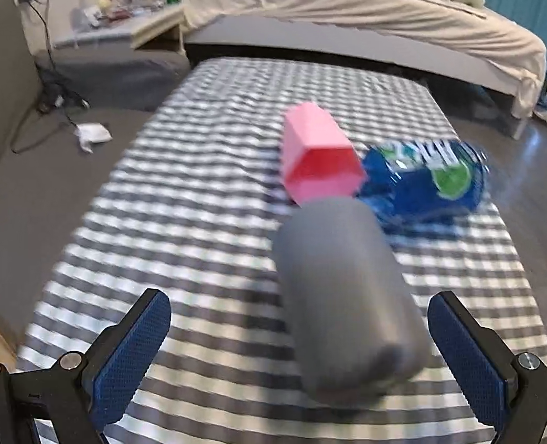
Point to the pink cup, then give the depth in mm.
(318,165), 244 millimeters
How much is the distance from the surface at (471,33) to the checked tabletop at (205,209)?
Approximately 1517 millimeters.
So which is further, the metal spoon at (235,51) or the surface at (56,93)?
Metal spoon not found.
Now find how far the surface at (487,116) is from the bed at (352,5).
Approximately 1038 millimeters.
